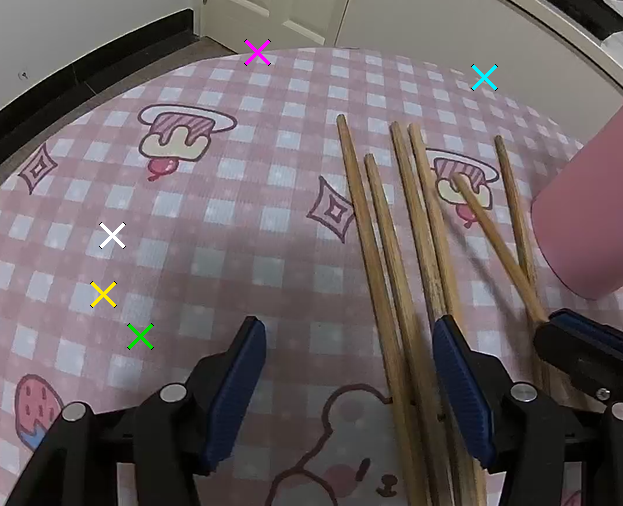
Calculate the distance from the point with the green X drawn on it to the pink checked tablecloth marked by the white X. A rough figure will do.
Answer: 5 cm.
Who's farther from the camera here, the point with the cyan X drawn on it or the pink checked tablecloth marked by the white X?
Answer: The point with the cyan X drawn on it.
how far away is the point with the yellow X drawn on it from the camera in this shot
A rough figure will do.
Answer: 12 cm.
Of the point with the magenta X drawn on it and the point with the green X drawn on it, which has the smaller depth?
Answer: The point with the green X drawn on it.
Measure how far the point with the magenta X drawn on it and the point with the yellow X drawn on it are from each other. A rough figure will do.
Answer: 18 cm.
